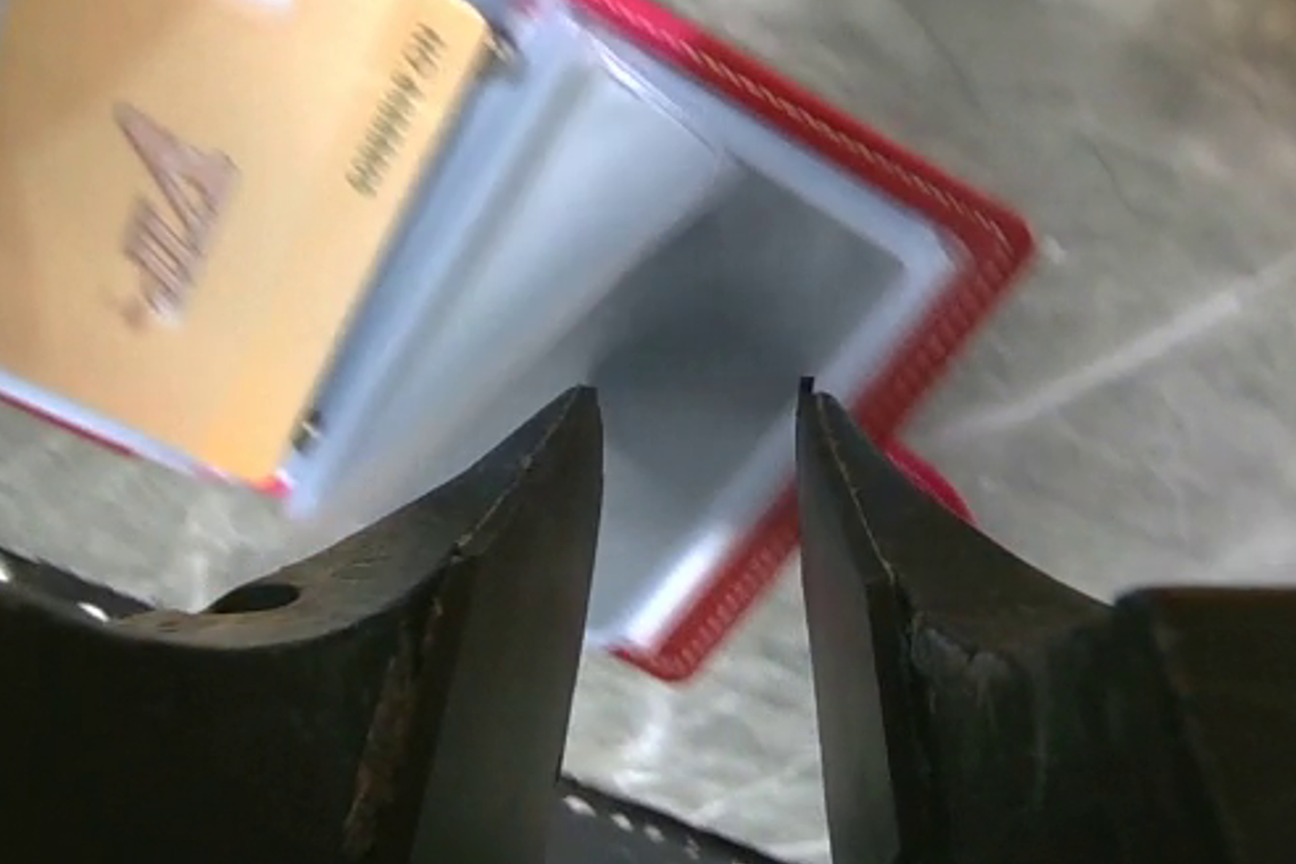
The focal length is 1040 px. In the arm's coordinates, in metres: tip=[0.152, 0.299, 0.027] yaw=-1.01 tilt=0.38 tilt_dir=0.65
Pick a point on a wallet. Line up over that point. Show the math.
Wallet: at (283, 167)
Where the gripper would land: (703, 364)
Offset right in the image ≈ -0.053 m
Offset up in the image ≈ 0.037 m
Image right, in the arm's axes = (cos(yaw), sin(yaw)) = (cos(-1.01), sin(-1.01)) = (0.532, -0.847)
Image up, in the arm's axes = (-sin(yaw), cos(yaw)) = (0.847, 0.532)
Move = offset right × image right + offset up × image up = -0.053 × (0.532, -0.847) + 0.037 × (0.847, 0.532) = (0.003, 0.065) m
New position = tip + move = (0.152, 0.299) + (0.003, 0.065) = (0.155, 0.364) m
Distance to move = √(0.003² + 0.065²) = 0.065 m
Lined up before the move (within 0.02 m)? 0.065 ≥ 0.02, so no
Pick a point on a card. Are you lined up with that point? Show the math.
Card: at (219, 96)
Where the gripper would land: (703, 364)
Offset right in the image ≈ -0.060 m
Offset up in the image ≈ 0.047 m
Image right, in the arm's axes = (cos(yaw), sin(yaw)) = (cos(-1.01), sin(-1.01)) = (0.532, -0.847)
Image up, in the arm's axes = (-sin(yaw), cos(yaw)) = (0.847, 0.532)
Move = offset right × image right + offset up × image up = -0.060 × (0.532, -0.847) + 0.047 × (0.847, 0.532) = (0.008, 0.076) m
New position = tip + move = (0.152, 0.299) + (0.008, 0.076) = (0.160, 0.375) m
Distance to move = √(0.008² + 0.076²) = 0.076 m
Lined up (within 0.02 m)? 0.076 ≥ 0.02, so no
